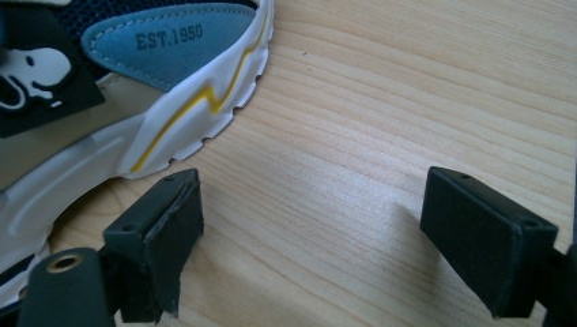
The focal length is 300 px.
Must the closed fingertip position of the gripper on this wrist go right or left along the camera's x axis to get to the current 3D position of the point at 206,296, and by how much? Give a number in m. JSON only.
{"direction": "left", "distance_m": 0.036}

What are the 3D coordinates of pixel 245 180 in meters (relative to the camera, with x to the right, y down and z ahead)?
(-0.016, 0.007, 0.115)

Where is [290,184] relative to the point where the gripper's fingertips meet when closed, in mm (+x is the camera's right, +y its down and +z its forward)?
(-8, 2, 2)

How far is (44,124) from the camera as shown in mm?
69

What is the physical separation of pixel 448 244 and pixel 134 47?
4.11 inches

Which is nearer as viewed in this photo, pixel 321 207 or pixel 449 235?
pixel 449 235

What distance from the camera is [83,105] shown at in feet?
0.243

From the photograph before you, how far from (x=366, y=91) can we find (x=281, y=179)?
0.190 ft

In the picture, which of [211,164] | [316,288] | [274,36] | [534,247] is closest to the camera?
[534,247]

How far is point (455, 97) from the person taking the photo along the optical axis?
5.24 inches

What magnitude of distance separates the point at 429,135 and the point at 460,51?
2.24 inches

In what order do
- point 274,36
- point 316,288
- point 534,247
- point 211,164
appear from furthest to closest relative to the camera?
point 274,36 > point 211,164 > point 316,288 > point 534,247

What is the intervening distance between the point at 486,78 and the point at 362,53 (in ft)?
0.193

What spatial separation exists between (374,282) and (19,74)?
110mm

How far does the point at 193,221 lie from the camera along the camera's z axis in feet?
0.277

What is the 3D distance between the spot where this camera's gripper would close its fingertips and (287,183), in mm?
9

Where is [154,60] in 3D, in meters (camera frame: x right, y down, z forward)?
(-0.041, -0.032, 0.091)

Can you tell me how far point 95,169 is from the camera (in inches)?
3.80

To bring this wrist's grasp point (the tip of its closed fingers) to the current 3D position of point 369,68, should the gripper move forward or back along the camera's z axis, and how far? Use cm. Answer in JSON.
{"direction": "forward", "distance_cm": 2.9}

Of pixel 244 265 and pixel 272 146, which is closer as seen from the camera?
pixel 244 265

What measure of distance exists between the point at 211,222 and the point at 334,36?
111 mm

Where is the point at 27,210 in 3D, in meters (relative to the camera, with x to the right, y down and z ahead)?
(-0.074, 0.013, 0.084)

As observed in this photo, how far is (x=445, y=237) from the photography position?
8.0cm

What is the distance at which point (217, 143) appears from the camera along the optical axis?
4.84 inches

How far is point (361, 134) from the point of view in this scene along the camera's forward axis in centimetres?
12.5

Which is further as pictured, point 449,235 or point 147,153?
point 147,153

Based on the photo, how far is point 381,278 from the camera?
0.098 metres
